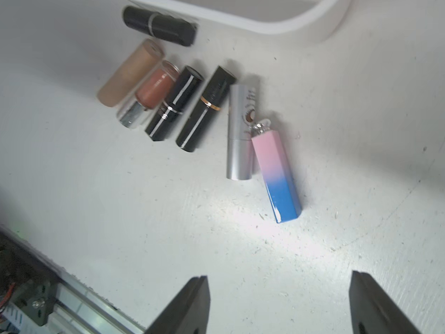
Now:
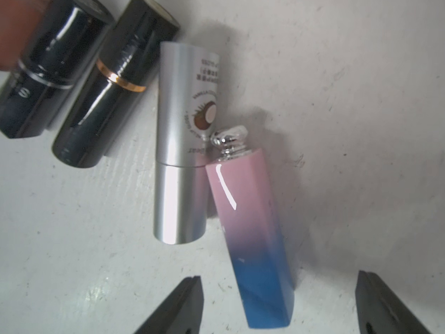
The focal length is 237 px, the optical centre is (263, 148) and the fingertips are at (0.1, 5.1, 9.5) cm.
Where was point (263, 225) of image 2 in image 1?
[280, 164]
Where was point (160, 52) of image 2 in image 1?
[230, 89]
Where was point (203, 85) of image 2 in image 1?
[249, 101]
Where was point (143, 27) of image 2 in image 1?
[221, 80]
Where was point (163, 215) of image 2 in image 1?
[232, 165]
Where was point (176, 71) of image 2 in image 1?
[237, 96]
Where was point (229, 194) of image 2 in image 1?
[263, 150]
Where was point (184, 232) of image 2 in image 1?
[242, 173]
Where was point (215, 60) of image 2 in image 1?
[254, 90]
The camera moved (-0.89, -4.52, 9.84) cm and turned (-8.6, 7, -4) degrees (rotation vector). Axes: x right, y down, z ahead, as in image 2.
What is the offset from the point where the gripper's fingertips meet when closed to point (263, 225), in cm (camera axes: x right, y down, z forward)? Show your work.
In image 1: (280, 164)
Lens distortion: small
Without the rotation = (280, 164) rotated by (8.6, -7, 4) degrees = (251, 128)
Parallax in y = 128 - 225 = -97 px
Pixels from centre = 128 - 148 = -20 px
Depth = (focal length * move down - pixels from centre * move ahead) / parallax = (237 * (-4.52) - (-20) * 9.84) / (-97) = (-1071.24 - (-196.8)) / (-97) = -874.44 / (-97) = 9.0 cm
Right of the camera: about 0.0 cm
Down from the camera: about 2.7 cm
From the fingertips = (right, down, depth) - fingertips = (0.0, 2.7, 9.0) - (0.1, 5.1, 9.5) = (-0.1, -2.4, -0.5) cm
Would the fingertips close on that exact spot? no
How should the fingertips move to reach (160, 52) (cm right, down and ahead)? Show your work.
In image 1: (230, 89)
Lens distortion: small
Without the rotation = (230, 89) rotated by (8.6, -7, 4) degrees = (203, 44)
Parallax in x = 203 - 160 = 43 px
Pixels from centre = 203 - 263 = -60 px
Depth = (focal length * move right - pixels from centre * move ahead) / parallax = (237 * (-0.89) - (-60) * 9.84) / 43 = (-210.93 - (-590.4)) / 43 = 379.47 / 43 = 8.8 cm
Right of the camera: about -3.8 cm
Down from the camera: about -3.3 cm
From the fingertips = (right, down, depth) - fingertips = (-3.8, -3.3, 8.8) - (0.1, 5.1, 9.5) = (-3.9, -8.4, -0.7) cm
Would the fingertips close on that exact spot? no
